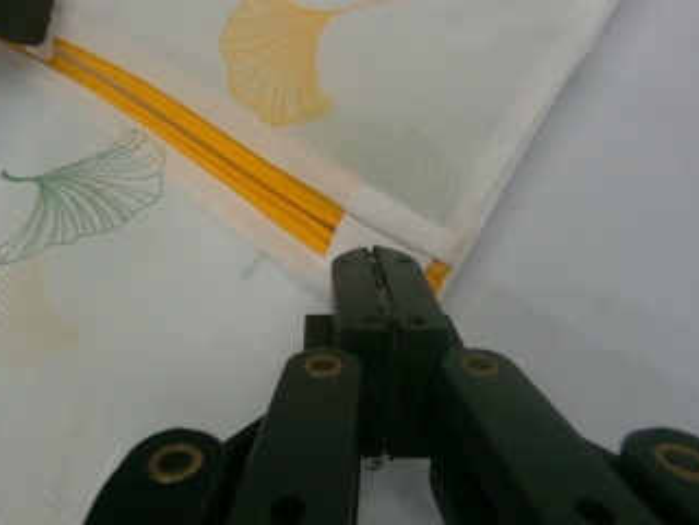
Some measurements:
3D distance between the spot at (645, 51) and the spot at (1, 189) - 19 centimeters
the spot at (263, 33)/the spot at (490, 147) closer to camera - the spot at (490, 147)
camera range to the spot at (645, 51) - 13 centimeters
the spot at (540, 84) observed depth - 13 centimeters
